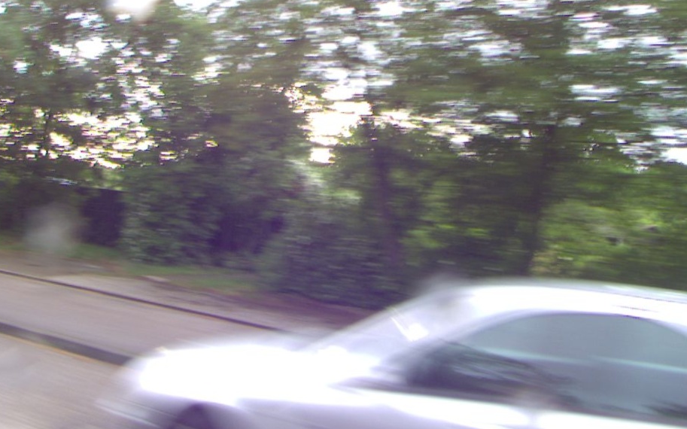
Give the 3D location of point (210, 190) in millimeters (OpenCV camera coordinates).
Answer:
(-3970, -702, 21704)

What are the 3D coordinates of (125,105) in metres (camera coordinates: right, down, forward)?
(-6.27, -2.99, 20.88)

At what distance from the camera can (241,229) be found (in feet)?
82.2

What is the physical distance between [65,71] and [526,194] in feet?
53.0

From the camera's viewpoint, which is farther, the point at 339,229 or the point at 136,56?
the point at 136,56

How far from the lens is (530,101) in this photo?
11434 millimetres

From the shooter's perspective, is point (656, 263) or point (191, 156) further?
point (191, 156)

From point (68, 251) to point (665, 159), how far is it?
1605 cm

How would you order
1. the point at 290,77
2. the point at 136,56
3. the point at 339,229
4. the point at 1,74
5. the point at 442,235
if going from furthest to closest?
the point at 136,56 → the point at 1,74 → the point at 339,229 → the point at 442,235 → the point at 290,77

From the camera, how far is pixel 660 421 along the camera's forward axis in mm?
4194

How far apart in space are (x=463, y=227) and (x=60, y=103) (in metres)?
11.2

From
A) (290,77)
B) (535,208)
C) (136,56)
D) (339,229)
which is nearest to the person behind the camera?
(290,77)

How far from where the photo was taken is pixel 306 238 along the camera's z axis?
57.9ft

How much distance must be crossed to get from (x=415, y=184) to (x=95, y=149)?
12581 millimetres

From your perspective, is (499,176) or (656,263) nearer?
(499,176)

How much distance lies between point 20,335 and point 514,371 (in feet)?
17.4

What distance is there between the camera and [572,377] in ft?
10.2

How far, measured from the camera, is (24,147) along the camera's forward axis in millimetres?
22113

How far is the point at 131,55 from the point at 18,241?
6457 millimetres

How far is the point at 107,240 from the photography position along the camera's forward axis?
84.0 ft

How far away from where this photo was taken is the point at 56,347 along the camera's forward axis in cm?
727

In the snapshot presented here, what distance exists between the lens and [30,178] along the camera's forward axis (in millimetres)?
21491

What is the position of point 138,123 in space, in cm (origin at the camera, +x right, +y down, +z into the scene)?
(-600, -256, 2127)
